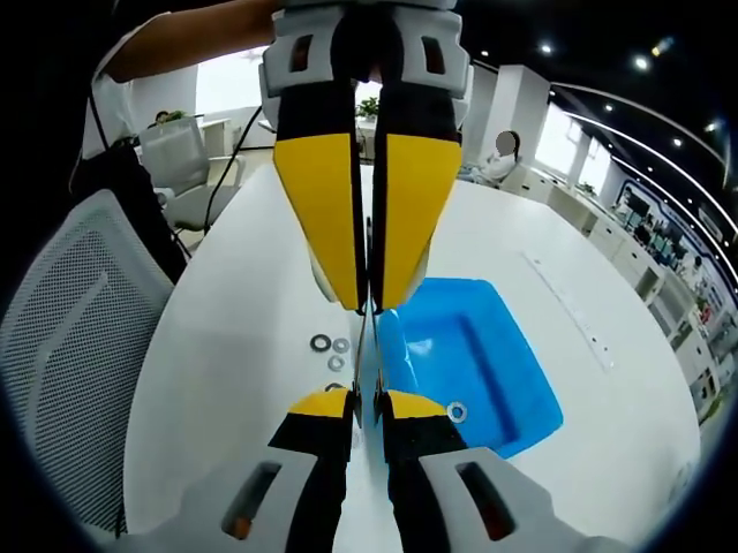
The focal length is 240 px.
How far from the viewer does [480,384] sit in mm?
199

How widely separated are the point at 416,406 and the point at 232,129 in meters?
4.75

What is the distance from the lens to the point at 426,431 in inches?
2.76

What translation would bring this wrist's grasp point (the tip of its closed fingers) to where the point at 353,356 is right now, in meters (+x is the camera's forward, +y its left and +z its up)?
(0.084, 0.020, -0.005)

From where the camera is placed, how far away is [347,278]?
2.39 inches

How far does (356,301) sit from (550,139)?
17.355ft

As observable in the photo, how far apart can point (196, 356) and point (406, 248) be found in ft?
0.72

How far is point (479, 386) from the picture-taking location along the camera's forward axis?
0.20 meters

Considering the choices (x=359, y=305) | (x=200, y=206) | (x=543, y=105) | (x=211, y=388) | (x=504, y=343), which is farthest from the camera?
(x=543, y=105)

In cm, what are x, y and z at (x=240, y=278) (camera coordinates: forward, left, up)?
(26.1, 15.6, 0.3)

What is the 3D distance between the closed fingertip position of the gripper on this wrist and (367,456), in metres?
0.07

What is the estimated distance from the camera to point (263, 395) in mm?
166

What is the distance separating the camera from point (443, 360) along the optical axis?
0.22 m

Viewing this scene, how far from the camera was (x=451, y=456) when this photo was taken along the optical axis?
0.175 feet

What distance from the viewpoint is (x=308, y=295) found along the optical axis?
0.26 metres

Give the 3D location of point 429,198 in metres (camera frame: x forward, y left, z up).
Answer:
(0.058, -0.014, 0.021)

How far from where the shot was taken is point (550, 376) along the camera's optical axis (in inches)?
8.38

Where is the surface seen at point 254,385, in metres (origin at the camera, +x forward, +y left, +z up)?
(0.170, 0.096, -0.085)

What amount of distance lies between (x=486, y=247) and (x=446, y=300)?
23.3cm

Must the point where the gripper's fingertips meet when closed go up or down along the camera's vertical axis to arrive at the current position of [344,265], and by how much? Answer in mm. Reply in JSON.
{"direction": "up", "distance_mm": 66}

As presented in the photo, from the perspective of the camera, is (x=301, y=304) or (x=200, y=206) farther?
(x=200, y=206)

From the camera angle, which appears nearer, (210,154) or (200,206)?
(200,206)

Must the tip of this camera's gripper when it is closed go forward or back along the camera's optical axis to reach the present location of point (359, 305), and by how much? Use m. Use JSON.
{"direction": "back", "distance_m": 0.062}

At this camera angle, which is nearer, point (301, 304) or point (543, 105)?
point (301, 304)

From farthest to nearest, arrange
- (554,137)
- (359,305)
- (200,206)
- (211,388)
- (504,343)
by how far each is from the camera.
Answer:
(554,137), (200,206), (504,343), (211,388), (359,305)

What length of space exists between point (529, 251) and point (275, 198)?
540 mm

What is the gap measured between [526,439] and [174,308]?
1.146 feet
